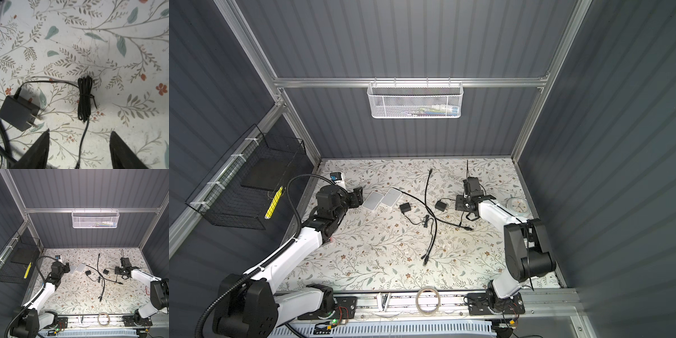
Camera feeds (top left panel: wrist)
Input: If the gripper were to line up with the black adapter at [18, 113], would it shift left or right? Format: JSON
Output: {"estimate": "left"}
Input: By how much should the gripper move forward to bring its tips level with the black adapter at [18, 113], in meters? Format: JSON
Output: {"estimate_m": 0.050}
